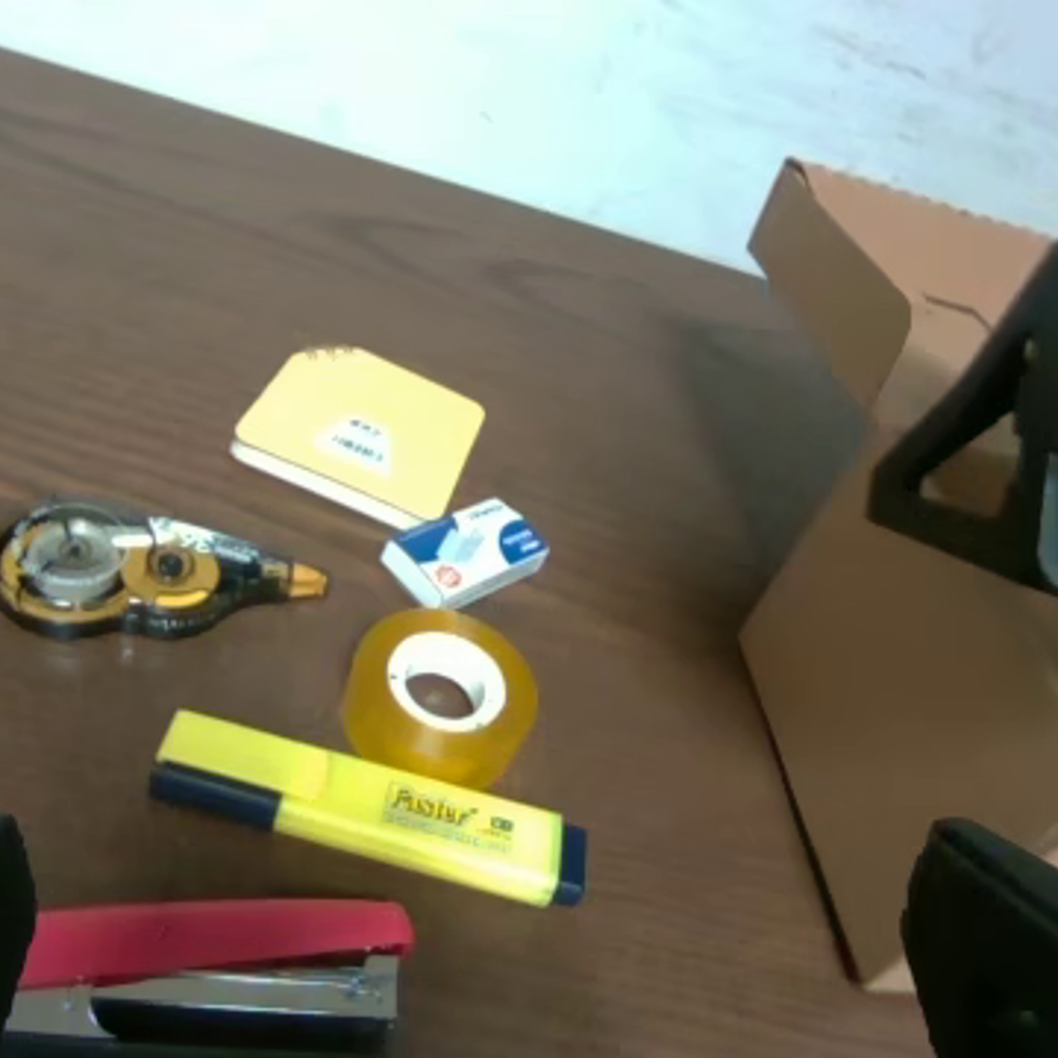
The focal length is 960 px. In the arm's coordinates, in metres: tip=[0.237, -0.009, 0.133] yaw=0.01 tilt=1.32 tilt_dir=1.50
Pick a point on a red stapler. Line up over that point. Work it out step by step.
Red stapler: pixel (257, 974)
Where the gripper would land: below the image
Gap right in the image ~ -0.007 m
Gap up in the image ~ 0.043 m
Image right, in the arm's axes = (cos(yaw), sin(yaw)) = (cos(0.01), sin(0.01)) = (1.000, 0.010)
Image up, in the arm's axes = (-sin(yaw), cos(yaw)) = (-0.010, 1.000)
Move = gap right * image right + gap up * image up = -0.007 * (1.000, 0.010) + 0.043 * (-0.010, 1.000) = (-0.007, 0.043) m
Target = tip + move = (0.237, -0.009) + (-0.007, 0.043) = (0.230, 0.034) m
Distance to move = sqrt((-0.007)**2 + 0.043**2) = 0.044 m
Lined up before the move (within 0.02 m)? 0.044 >= 0.02, so no
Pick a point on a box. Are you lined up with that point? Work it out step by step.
Box: pixel (1000, 706)
Where the gripper would land: below the image
Gap right in the image ~ 0.147 m
Gap up in the image ~ 0.092 m
Image right, in the arm's axes = (cos(yaw), sin(yaw)) = (cos(0.01), sin(0.01)) = (1.000, 0.010)
Image up, in the arm's axes = (-sin(yaw), cos(yaw)) = (-0.010, 1.000)
Move = gap right * image right + gap up * image up = 0.147 * (1.000, 0.010) + 0.092 * (-0.010, 1.000) = (0.146, 0.093) m
Target = tip + move = (0.237, -0.009) + (0.146, 0.093) = (0.383, 0.084) m
Distance to move = sqrt(0.146**2 + 0.093**2) = 0.173 m
Lined up (within 0.02 m)? 0.173 >= 0.02, so no
